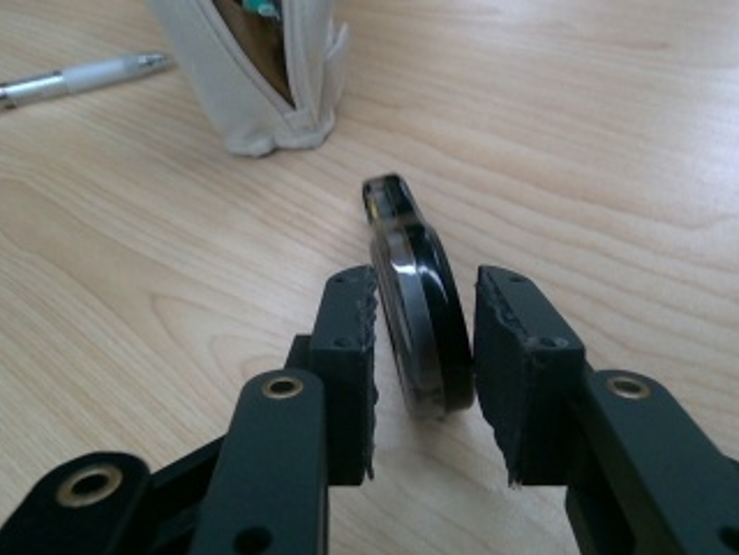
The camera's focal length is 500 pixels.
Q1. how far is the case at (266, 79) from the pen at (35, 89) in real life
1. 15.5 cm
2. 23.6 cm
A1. 1. 15.5 cm

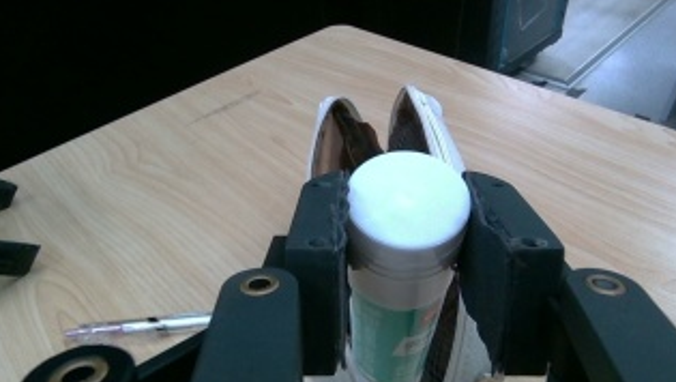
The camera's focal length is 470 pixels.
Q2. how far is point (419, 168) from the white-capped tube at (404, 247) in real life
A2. 2.0 cm

